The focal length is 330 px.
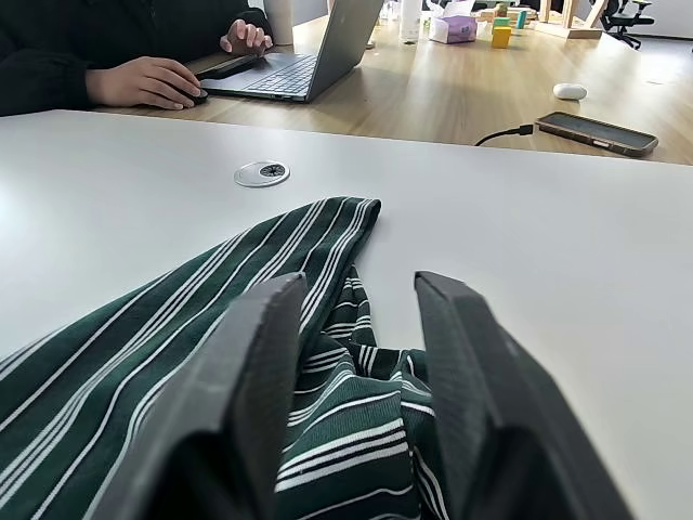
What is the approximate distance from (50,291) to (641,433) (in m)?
0.391

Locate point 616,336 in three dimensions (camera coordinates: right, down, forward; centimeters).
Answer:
(17.7, 4.0, 21.8)

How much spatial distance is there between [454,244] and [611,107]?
19.32 inches

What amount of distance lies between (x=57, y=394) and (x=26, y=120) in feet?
1.979

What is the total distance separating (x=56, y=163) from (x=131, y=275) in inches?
11.33

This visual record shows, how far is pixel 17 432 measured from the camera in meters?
0.157

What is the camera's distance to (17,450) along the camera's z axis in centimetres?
15.2

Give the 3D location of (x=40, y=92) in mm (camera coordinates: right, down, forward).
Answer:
(-518, -307, 539)

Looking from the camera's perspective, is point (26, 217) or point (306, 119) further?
point (306, 119)

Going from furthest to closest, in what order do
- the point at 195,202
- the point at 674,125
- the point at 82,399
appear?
the point at 674,125, the point at 195,202, the point at 82,399

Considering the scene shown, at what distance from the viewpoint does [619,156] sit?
1.385 feet

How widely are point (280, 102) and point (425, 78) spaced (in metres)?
0.323

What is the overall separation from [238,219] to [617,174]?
0.419 m

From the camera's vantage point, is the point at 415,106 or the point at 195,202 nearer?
the point at 195,202

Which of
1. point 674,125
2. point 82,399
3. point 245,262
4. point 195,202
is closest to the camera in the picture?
point 82,399

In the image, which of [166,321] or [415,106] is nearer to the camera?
[166,321]

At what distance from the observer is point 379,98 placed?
0.602 meters

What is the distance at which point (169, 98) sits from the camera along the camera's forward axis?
1.830ft

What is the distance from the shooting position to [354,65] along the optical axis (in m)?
0.725

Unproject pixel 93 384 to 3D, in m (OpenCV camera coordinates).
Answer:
(-0.136, 0.057, 0.174)

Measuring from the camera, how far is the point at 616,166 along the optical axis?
1.261 ft

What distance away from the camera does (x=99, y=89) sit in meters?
0.555

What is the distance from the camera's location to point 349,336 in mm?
200
